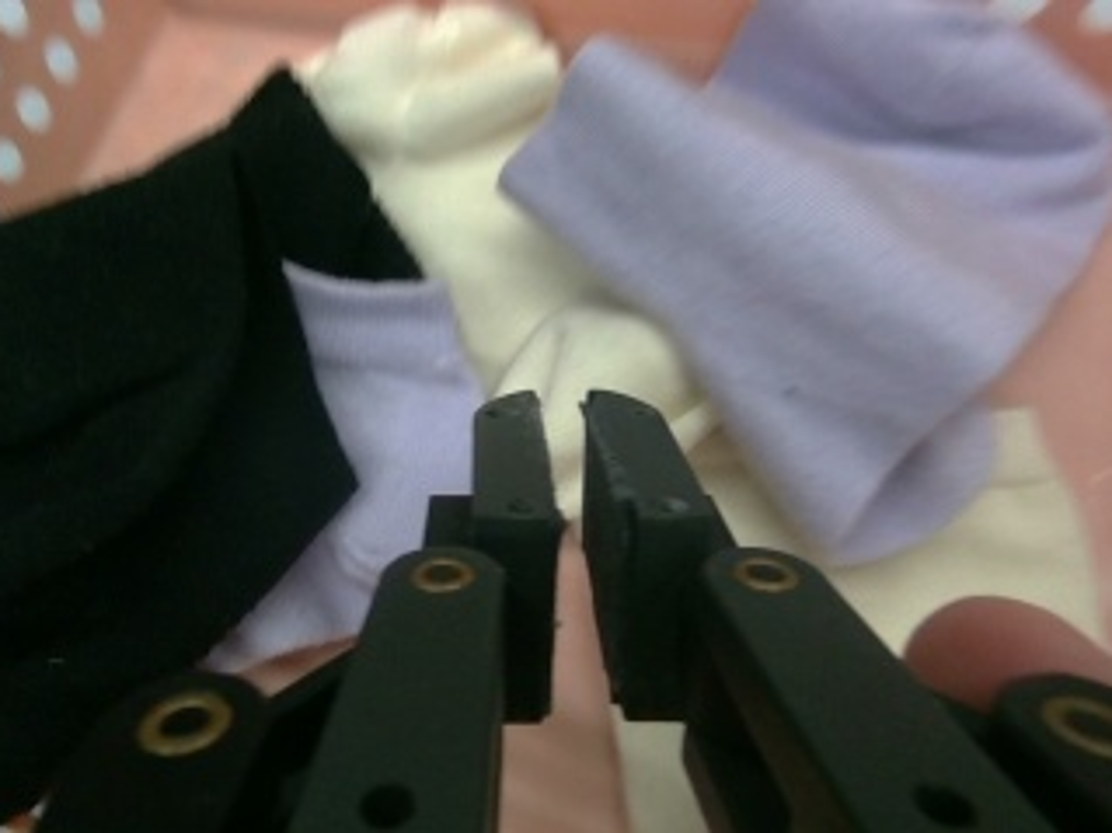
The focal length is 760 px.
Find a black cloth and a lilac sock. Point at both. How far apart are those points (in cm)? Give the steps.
Black cloth: at (85, 479), depth ~ 12.5 cm
Lilac sock: at (848, 280), depth ~ 11.1 cm
Gap across the image ~ 12.4 cm
Depth gap = 12.5 - 11.1 = 1.4 cm
Straight-line distance = sqrt(gap across the image**2 + depth gap**2) = sqrt(12.4**2 + 1.4**2) = 12.5 cm
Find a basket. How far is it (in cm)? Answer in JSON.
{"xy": [47, 92], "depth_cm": 18.6}
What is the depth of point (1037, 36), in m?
0.140
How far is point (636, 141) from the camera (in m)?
0.122
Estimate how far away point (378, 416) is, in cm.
14.2
